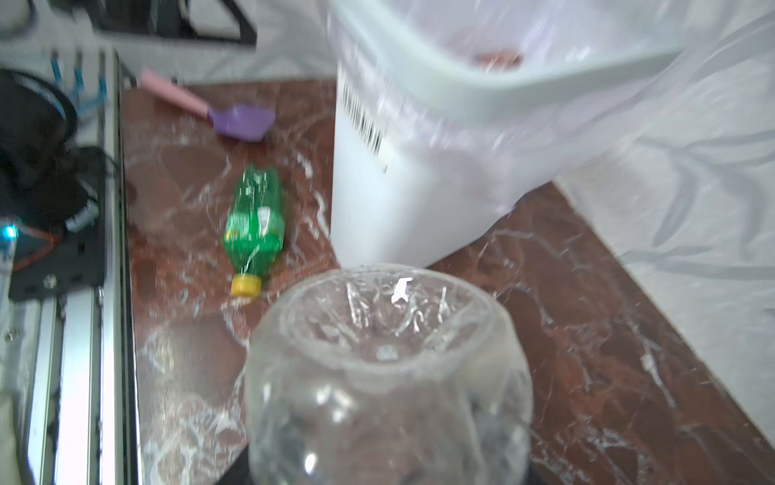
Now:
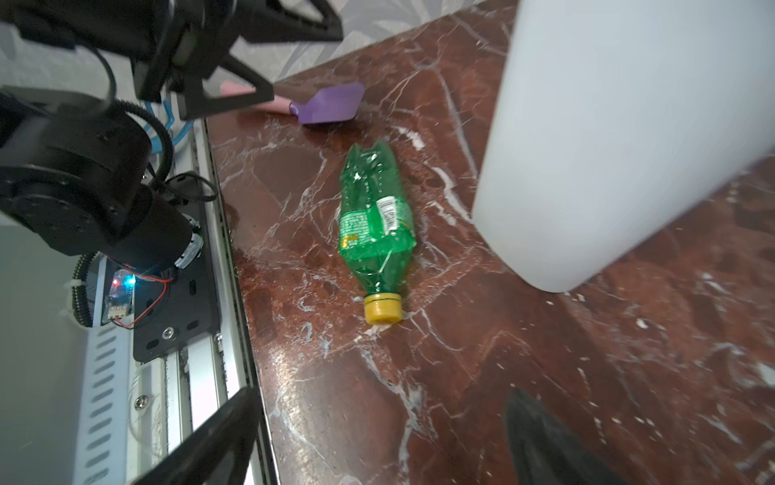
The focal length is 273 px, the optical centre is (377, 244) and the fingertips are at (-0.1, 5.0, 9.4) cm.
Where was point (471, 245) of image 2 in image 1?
[324, 254]
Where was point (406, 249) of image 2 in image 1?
[272, 249]
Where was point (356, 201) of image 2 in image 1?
[244, 206]
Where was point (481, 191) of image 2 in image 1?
[332, 219]
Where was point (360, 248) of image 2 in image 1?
[238, 241]
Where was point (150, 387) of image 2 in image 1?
[22, 325]
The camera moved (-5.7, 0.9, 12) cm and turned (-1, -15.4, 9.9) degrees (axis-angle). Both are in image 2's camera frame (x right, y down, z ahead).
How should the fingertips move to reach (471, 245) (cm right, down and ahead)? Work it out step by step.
In image 1: (324, 254)
Lens distortion: small
Without the rotation = (324, 254) rotated by (1, 15.4, -9.9) degrees = (400, 252)
Disparity in x = 400 - 471 = -71 px
Pixels from centre = 400 - 377 = 23 px
Depth = (focal length × move right - pixels from centre × move ahead) / disparity = (273 × (-5.7) - 23 × 12) / (-71) = (-1556.1 - 276) / (-71) = -1832.1 / (-71) = 25.8 cm
Right of the camera = (x - centre x) × depth / focal length = (471 - 377) × 25.8 / 273 = 8.9 cm
Down from the camera = (y - centre y) × depth / focal length = (245 - 244) × 25.8 / 273 = 0.1 cm
Offset = (right, down, depth) - fingertips = (8.9, 0.1, 25.8) - (-0.1, 5.0, 9.4) = (9.0, -4.9, 16.4) cm
Between the fingers? no
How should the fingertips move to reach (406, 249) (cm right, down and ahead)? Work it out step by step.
In image 1: (272, 249)
Lens distortion: small
Without the rotation = (272, 249) rotated by (1, 15.4, -9.9) degrees = (352, 255)
Disparity in x = 352 - 406 = -54 px
Pixels from centre = 352 - 377 = -25 px
Depth = (focal length × move right - pixels from centre × move ahead) / disparity = (273 × (-5.7) - (-25) × 12) / (-54) = (-1556.1 - (-300)) / (-54) = -1256.1 / (-54) = 23.3 cm
Right of the camera = (x - centre x) × depth / focal length = (406 - 377) × 23.3 / 273 = 2.5 cm
Down from the camera = (y - centre y) × depth / focal length = (249 - 244) × 23.3 / 273 = 0.4 cm
Offset = (right, down, depth) - fingertips = (2.5, 0.4, 23.3) - (-0.1, 5.0, 9.4) = (2.6, -4.6, 13.9) cm
Between the fingers? no
